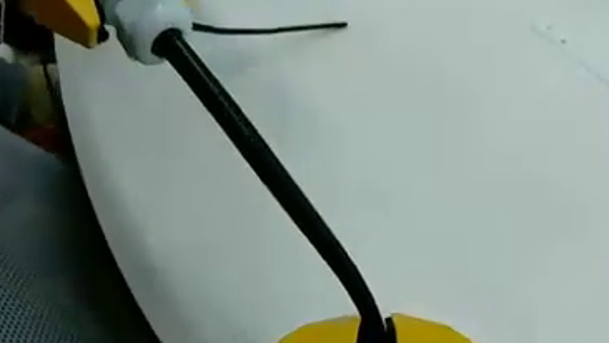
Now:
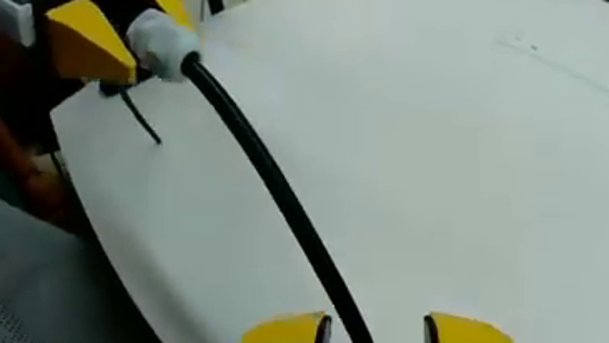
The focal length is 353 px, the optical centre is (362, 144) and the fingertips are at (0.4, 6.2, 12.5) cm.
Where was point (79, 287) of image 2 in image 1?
[51, 212]
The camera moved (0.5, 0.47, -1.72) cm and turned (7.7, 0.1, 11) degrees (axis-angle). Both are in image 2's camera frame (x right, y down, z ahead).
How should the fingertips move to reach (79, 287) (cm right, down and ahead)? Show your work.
Match in image 1: (51, 212)
Lens distortion: too large to triangulate
Depth ≈ 19.9 cm
Right of the camera ≈ -23.0 cm
Down from the camera ≈ 11.6 cm
From the fingertips = (right, down, depth) − fingertips = (-23.0, 11.6, 19.9) − (0.4, 6.2, 12.5) = (-23.4, 5.4, 7.4) cm
Is that point where the fingertips would close? no
